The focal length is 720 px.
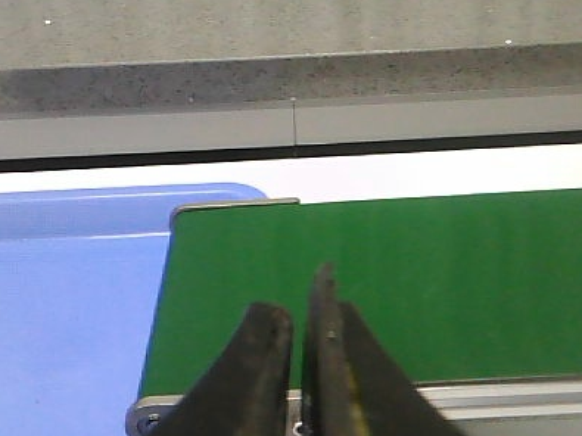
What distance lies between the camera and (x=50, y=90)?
594 mm

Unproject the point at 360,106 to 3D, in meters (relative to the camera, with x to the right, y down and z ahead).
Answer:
(0.059, -0.094, 0.606)

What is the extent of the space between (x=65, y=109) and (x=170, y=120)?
8.6 centimetres

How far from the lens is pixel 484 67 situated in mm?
580

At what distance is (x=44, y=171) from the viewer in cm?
63.6

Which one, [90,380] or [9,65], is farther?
[9,65]

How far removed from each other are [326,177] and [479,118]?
14.2 centimetres

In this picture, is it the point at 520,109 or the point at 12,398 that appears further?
the point at 520,109

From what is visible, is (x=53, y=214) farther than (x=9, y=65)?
No

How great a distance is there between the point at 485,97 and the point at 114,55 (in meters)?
0.31

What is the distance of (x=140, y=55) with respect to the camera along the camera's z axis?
0.59m

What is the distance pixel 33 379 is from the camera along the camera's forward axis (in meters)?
0.42

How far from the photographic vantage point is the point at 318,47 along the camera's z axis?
1.933 feet

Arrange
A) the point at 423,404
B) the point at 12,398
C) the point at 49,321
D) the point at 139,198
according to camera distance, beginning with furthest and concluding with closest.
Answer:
1. the point at 139,198
2. the point at 49,321
3. the point at 12,398
4. the point at 423,404

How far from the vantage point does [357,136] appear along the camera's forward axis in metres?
0.62

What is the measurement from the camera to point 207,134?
2.044 feet

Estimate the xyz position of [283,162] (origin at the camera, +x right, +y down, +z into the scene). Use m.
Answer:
(-0.006, -0.048, 0.624)

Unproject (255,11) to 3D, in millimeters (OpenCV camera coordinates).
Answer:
(-34, -197, 679)

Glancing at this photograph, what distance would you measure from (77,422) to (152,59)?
304 mm

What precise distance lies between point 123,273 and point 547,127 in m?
0.38

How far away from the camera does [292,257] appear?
0.40 metres

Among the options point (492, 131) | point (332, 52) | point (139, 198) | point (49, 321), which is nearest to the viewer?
point (49, 321)

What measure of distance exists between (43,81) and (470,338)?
0.41 meters
